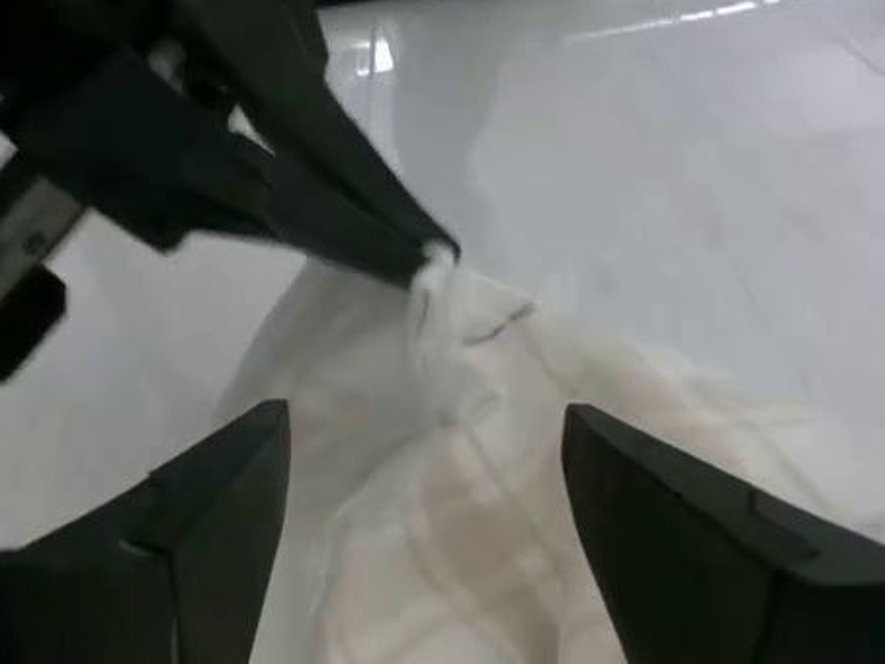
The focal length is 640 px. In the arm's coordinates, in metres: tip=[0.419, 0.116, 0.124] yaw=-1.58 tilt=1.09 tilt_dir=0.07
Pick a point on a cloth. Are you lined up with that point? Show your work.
Cloth: at (432, 573)
Spot straight below the gripper: (465, 620)
Offset right in the picture ~ -0.009 m
Offset up in the picture ~ 0.015 m
Picture right, in the arm's axes = (cos(yaw), sin(yaw)) = (cos(-1.58), sin(-1.58)) = (-0.009, -1.000)
Picture up, in the arm's axes = (-sin(yaw), cos(yaw)) = (1.000, -0.009)
Move = offset right * picture right + offset up * picture up = -0.009 * (-0.009, -1.000) + 0.015 * (1.000, -0.009) = (0.015, 0.009) m
New position = tip + move = (0.419, 0.116) + (0.015, 0.009) = (0.434, 0.125) m
Length of the move = sqrt(0.015**2 + 0.009**2) = 0.017 m
Lined up (within 0.02 m)? 0.017 < 0.02, so yes
